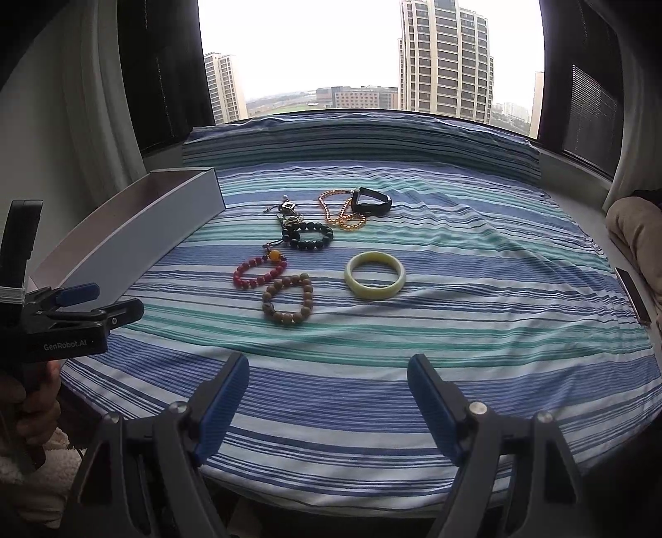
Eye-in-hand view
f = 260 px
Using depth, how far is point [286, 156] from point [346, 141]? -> I get 0.183 meters.
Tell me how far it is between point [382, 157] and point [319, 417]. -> About 0.680 meters, straight-line.
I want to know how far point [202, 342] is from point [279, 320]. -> Roughly 0.097 meters in a straight line.
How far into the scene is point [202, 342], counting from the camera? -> Its depth is about 0.268 meters.
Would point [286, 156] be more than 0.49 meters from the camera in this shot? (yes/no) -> Yes.
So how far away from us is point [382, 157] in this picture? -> 0.650 meters.
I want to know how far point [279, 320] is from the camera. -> The camera is 0.282 meters from point [279, 320].
